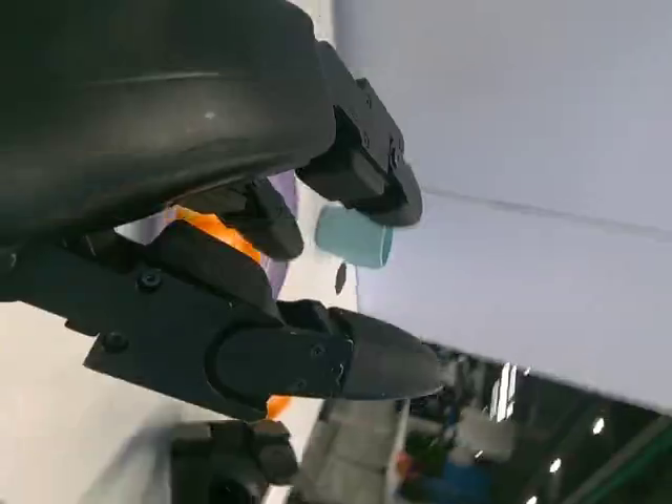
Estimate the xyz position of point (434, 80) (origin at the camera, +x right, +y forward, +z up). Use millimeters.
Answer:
(106, 471, 199)

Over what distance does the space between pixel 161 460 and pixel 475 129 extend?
0.460 m

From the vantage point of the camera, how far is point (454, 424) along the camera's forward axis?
325.2 centimetres

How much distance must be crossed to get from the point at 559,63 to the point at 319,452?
3193mm

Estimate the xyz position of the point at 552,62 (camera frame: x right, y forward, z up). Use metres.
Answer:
(0.214, 0.414, 0.194)

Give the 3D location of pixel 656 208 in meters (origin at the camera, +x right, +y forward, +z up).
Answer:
(0.357, 0.463, 0.051)

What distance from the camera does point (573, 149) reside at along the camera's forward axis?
0.457 metres

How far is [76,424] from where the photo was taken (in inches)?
9.28

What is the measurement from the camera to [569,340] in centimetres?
62.0

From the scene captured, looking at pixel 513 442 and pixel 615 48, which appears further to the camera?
pixel 513 442

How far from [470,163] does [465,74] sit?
109mm

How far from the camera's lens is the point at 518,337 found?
65.8 cm

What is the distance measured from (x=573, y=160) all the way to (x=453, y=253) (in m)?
0.206

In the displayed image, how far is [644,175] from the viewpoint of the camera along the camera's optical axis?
445 millimetres

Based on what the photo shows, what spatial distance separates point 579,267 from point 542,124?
0.674 ft

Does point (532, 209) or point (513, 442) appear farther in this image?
point (513, 442)

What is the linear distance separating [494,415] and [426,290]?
9.868 ft

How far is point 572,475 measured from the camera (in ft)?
9.916

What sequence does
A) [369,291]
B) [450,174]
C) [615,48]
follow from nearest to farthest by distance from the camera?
[615,48], [450,174], [369,291]

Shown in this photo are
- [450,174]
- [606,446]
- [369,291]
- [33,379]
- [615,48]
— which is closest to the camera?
[33,379]

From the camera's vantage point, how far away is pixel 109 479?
10.53 inches

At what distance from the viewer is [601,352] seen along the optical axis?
610 millimetres

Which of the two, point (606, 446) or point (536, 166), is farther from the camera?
point (606, 446)
